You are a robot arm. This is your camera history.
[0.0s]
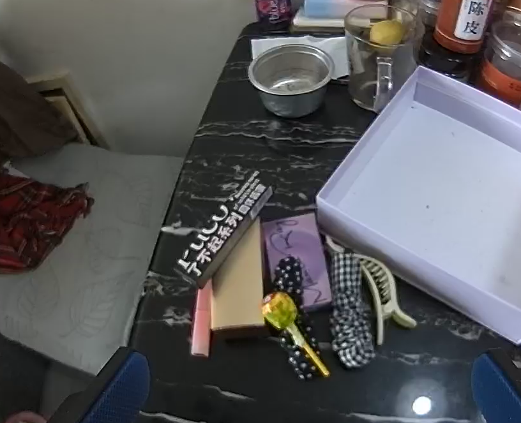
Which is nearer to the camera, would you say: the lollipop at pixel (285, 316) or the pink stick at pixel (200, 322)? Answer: The lollipop
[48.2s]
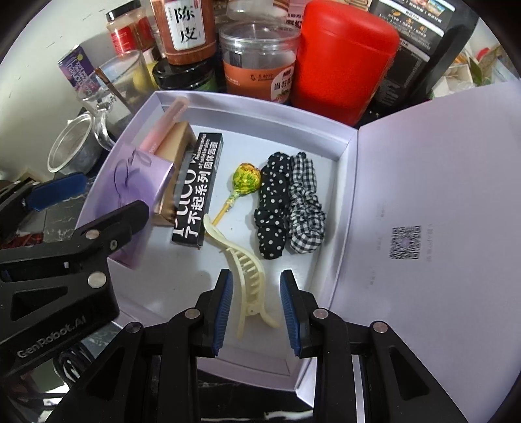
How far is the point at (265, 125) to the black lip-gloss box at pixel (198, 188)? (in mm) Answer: 95mm
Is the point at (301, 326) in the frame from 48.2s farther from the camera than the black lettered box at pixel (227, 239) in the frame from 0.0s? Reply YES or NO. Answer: NO
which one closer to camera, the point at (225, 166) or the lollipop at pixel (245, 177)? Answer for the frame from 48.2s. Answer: The lollipop at pixel (245, 177)
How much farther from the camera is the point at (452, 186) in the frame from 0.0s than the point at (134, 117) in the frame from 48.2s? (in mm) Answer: 216mm
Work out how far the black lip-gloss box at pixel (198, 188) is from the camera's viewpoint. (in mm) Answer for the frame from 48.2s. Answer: 176mm
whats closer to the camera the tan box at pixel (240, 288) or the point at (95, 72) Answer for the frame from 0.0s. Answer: The tan box at pixel (240, 288)
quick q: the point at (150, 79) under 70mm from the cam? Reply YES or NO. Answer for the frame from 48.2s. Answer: NO
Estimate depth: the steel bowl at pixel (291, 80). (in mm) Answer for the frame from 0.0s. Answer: 490mm
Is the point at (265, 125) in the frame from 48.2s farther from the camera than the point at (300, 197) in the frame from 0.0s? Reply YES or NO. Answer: NO
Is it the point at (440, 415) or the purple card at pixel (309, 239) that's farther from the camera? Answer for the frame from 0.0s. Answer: The purple card at pixel (309, 239)
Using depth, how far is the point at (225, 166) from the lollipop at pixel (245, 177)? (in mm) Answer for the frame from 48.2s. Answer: 42mm
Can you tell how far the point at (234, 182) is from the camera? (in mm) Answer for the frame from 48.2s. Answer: 182mm
